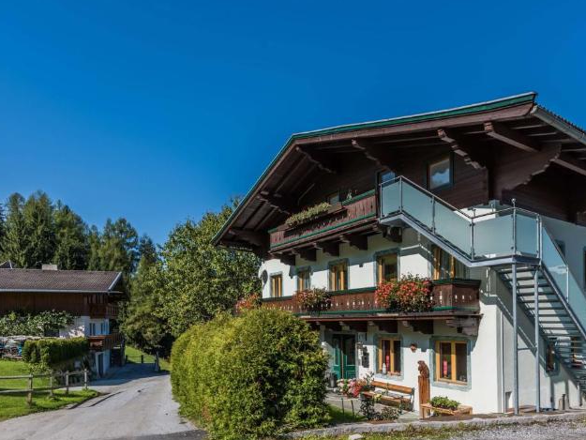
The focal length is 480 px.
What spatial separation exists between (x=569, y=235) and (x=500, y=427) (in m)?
8.27

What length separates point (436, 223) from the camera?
1514 cm

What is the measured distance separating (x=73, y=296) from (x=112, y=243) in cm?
4202

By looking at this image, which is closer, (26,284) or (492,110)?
(492,110)

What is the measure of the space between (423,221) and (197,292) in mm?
29181

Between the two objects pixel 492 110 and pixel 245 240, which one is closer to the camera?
pixel 492 110

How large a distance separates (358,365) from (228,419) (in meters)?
11.6

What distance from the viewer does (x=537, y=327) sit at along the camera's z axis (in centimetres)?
1296

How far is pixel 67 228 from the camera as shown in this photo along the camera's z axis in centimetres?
7965

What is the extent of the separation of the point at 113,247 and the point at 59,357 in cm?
5093

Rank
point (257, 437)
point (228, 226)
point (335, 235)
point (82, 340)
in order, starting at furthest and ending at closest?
point (82, 340) > point (228, 226) > point (335, 235) > point (257, 437)

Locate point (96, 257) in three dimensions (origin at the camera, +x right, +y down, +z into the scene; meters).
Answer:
(-31.43, 6.23, 78.96)

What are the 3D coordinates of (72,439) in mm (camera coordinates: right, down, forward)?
(-5954, 5975, 12998)

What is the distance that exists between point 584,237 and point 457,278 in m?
5.84

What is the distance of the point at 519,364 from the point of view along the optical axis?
1506 centimetres

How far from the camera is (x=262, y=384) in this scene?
1079 cm

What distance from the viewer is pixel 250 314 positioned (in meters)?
11.5

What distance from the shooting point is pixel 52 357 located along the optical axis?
2961 centimetres

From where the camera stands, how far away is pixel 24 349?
29.3 meters

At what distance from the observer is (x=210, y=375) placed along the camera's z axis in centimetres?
1181

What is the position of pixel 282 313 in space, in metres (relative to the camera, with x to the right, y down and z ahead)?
(-0.23, 2.28, 11.50)

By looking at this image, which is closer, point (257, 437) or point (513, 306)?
point (257, 437)

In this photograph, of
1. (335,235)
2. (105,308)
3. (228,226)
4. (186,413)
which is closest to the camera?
(186,413)
